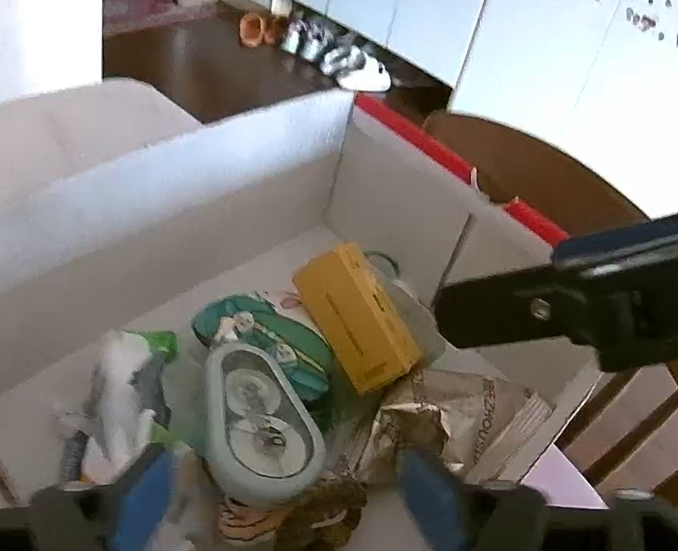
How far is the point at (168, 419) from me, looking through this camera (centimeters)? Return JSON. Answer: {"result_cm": 23.7}
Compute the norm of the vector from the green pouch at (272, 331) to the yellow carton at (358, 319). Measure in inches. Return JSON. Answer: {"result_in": 1.7}
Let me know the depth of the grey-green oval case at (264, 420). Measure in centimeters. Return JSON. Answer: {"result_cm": 25.3}
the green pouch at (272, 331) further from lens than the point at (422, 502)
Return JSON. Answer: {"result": true}
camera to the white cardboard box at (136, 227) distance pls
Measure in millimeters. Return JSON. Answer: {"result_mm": 292}
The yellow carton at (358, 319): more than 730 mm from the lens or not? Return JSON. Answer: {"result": false}
